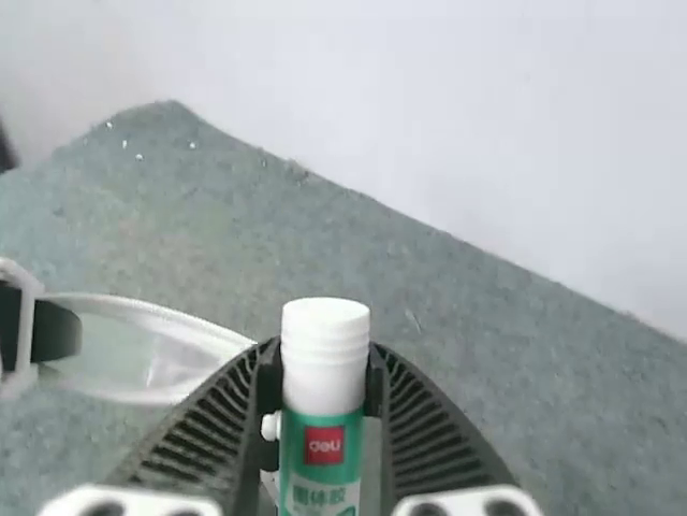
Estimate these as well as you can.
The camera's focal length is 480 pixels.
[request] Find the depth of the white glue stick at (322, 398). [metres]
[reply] 0.115 metres from the camera.
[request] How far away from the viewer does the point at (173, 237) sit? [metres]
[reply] 0.519 metres from the camera.
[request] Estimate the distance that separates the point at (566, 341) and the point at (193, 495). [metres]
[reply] About 0.424 metres.
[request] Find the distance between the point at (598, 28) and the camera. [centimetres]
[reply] Estimated at 34.9 centimetres.
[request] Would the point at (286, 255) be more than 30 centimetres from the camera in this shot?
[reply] yes
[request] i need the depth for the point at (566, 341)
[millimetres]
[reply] I'd estimate 438 millimetres.
